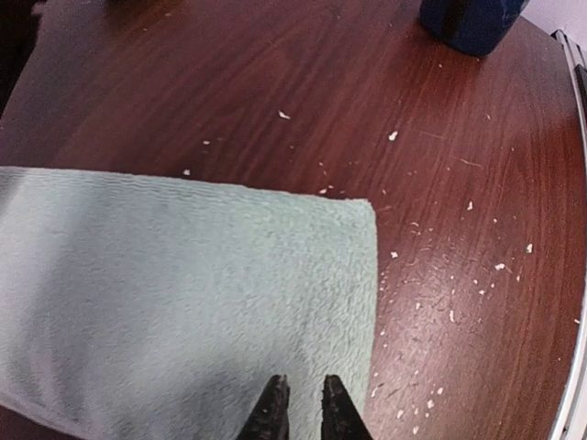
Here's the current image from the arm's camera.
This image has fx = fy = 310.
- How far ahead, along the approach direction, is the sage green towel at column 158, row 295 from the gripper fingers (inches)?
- 1.7 in.
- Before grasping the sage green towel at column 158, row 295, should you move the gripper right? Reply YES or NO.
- NO.
